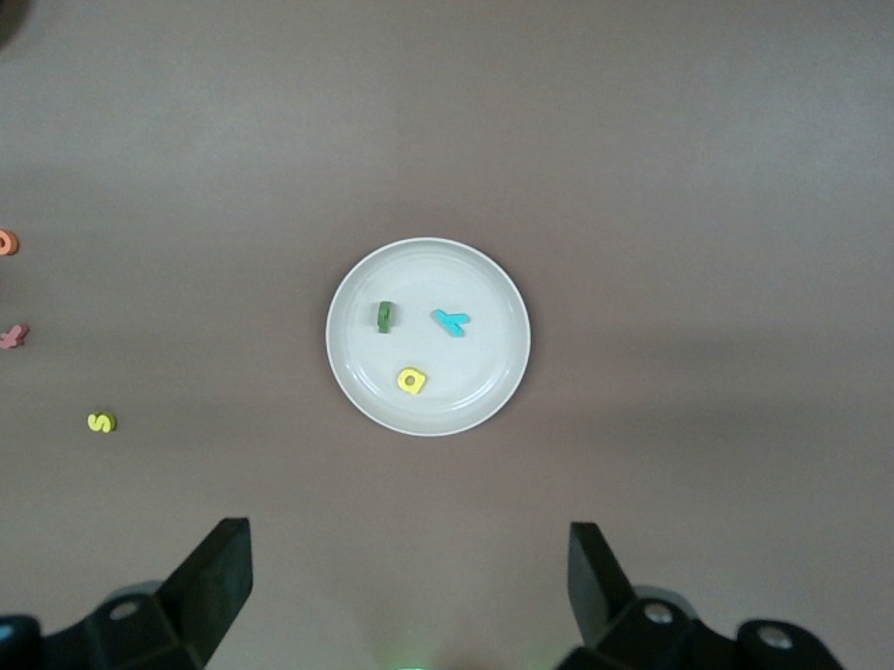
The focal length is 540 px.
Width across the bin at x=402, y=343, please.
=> not in view
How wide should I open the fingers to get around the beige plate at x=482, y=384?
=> 19.8 cm
